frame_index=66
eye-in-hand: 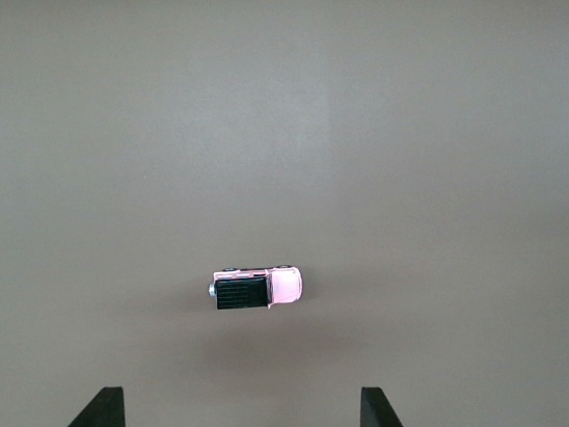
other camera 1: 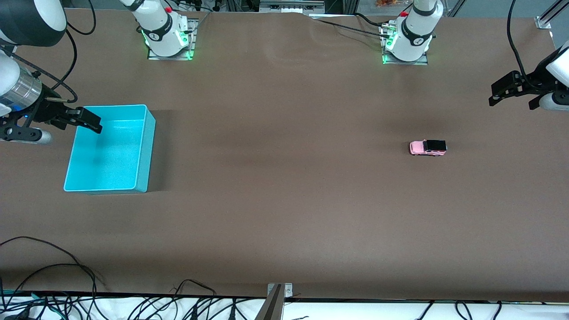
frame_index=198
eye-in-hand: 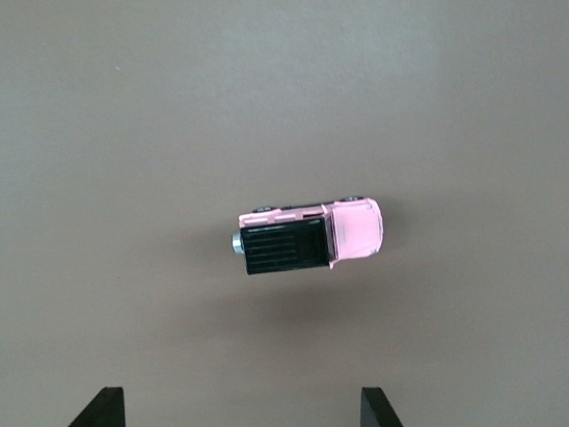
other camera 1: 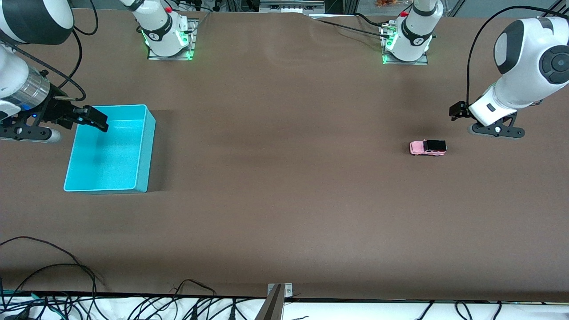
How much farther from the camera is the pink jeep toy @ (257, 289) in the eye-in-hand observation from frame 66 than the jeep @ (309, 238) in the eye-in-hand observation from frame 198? 8.8 inches
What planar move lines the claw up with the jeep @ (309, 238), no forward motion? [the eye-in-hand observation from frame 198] 1.7 inches to the right; 2.0 inches up
